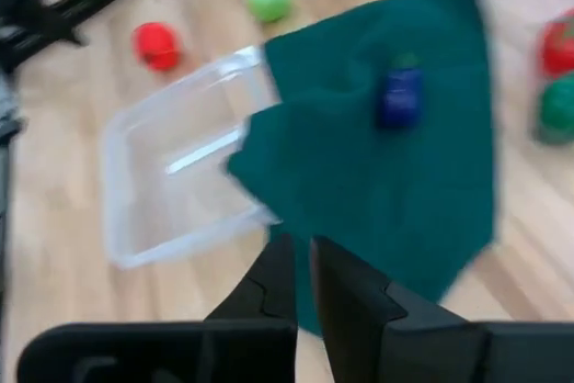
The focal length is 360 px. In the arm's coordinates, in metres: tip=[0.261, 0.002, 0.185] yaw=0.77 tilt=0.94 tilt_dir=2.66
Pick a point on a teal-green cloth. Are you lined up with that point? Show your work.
Teal-green cloth: at (387, 190)
Going straight down, the gripper lands at: (374, 332)
Error right in the picture ≈ 0.027 m
Error up in the picture ≈ 0.108 m
Picture right, in the arm's axes = (cos(yaw), sin(yaw)) = (cos(0.77), sin(0.77)) = (0.718, 0.696)
Picture up, in the arm's axes = (-sin(yaw), cos(yaw)) = (-0.696, 0.718)
Move = error right × picture right + error up × picture up = 0.027 × (0.718, 0.696) + 0.108 × (-0.696, 0.718) = (-0.056, 0.096) m
Target = tip + move = (0.261, 0.002) + (-0.056, 0.096) = (0.205, 0.098) m
Length of the move = √((-0.056)² + 0.096²) = 0.111 m
Lined up (within 0.02 m)? 0.111 ≥ 0.02, so no
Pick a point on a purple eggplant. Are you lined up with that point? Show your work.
Purple eggplant: at (399, 103)
Going straight down, the gripper lands at: (374, 332)
Error right in the picture ≈ 0.050 m
Error up in the picture ≈ 0.169 m
Picture right, in the arm's axes = (cos(yaw), sin(yaw)) = (cos(0.77), sin(0.77)) = (0.718, 0.696)
Picture up, in the arm's axes = (-sin(yaw), cos(yaw)) = (-0.696, 0.718)
Move = error right × picture right + error up × picture up = 0.050 × (0.718, 0.696) + 0.169 × (-0.696, 0.718) = (-0.082, 0.156) m
Target = tip + move = (0.261, 0.002) + (-0.082, 0.156) = (0.179, 0.158) m
Length of the move = √((-0.082)² + 0.156²) = 0.176 m
Lined up (within 0.02 m)? 0.176 ≥ 0.02, so no
